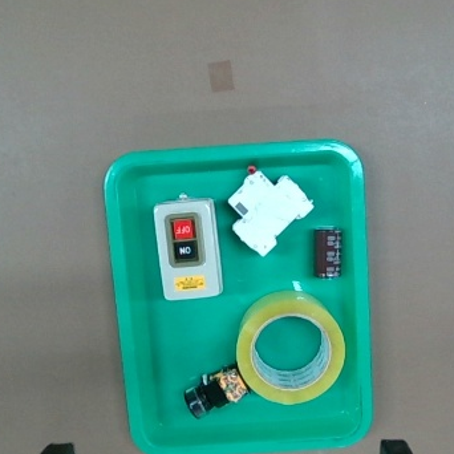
### To come in line with the gripper, should the tape be moved right or left in this photo?
left

### To put the tape where the tray at (174, 343) is, should it go right or left in the photo?
left

### Advancing 200 mm: do the gripper fingertips stop short of the tray at (174, 343)? Answer yes or no.
yes

